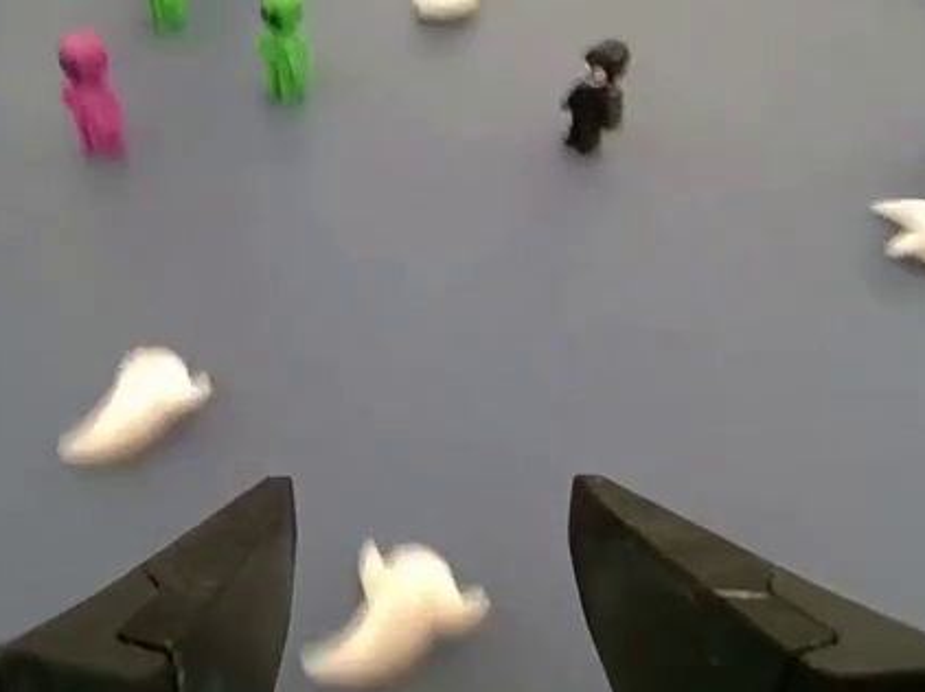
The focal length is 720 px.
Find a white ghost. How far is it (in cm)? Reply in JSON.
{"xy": [415, 612], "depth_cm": 13.0}
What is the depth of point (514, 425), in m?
0.165
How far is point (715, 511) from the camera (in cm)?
15.4
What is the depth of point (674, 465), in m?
0.160
